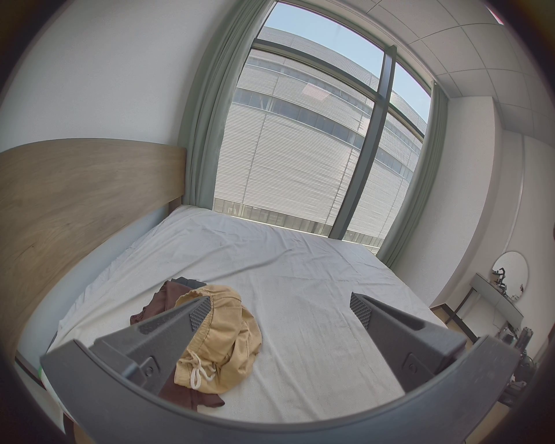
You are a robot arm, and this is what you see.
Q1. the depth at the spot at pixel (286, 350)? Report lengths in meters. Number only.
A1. 0.398

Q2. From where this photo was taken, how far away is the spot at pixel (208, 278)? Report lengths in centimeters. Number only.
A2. 58.1

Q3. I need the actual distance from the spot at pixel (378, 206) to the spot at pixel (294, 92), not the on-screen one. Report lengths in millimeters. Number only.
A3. 1507

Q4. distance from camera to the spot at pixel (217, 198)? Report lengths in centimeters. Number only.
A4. 131.6

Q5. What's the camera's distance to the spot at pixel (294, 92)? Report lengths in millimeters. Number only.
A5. 1108

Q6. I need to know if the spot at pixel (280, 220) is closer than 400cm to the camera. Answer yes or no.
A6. yes

